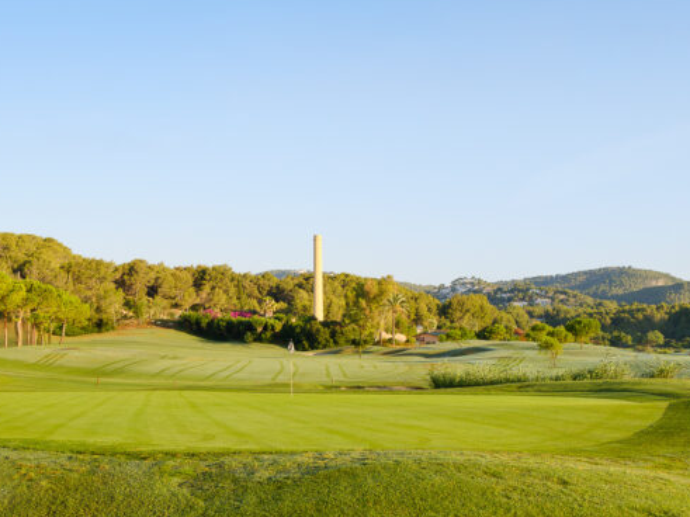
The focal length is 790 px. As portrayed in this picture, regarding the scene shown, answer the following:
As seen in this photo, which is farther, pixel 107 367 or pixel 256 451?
pixel 107 367

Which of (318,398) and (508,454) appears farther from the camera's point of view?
(318,398)

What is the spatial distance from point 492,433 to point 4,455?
9.07m

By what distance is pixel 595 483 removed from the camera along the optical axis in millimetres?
9085

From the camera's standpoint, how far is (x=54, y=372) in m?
57.6

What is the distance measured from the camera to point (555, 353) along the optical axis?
53.6 m

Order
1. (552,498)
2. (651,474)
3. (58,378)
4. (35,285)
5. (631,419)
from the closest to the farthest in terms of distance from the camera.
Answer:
(552,498), (651,474), (631,419), (58,378), (35,285)

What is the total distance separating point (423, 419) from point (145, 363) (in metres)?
48.0

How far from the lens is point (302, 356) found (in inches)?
3144

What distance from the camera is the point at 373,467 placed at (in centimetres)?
959

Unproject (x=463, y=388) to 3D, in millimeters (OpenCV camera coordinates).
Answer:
(5881, 6327, 38663)

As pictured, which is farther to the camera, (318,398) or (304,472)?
(318,398)

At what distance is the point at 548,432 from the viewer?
16.5 metres

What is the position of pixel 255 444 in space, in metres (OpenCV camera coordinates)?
(-1.59, 3.44, 15.29)

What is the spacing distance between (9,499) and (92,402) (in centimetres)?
1863

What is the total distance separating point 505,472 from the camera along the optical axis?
9.42 meters

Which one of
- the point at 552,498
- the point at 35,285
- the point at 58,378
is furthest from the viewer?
the point at 35,285

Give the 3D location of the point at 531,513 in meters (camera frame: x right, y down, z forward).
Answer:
(1.84, 2.47, 7.69)

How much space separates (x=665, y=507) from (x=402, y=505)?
109 inches

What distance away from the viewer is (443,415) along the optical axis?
65.6ft

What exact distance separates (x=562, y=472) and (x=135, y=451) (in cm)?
672

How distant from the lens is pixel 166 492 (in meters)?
9.08

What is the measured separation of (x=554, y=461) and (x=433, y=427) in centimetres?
648
